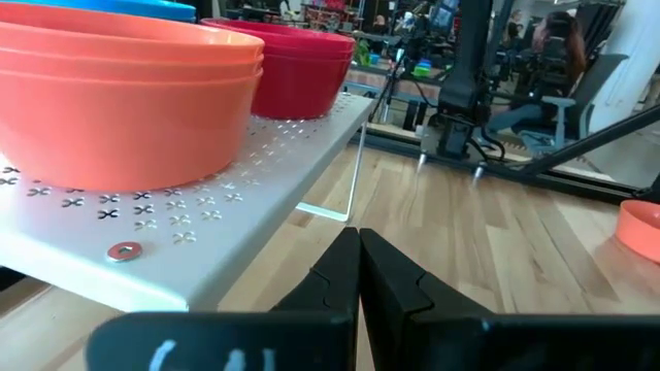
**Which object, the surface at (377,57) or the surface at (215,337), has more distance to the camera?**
the surface at (377,57)

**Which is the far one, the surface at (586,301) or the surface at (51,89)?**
the surface at (586,301)

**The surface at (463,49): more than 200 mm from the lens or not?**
yes

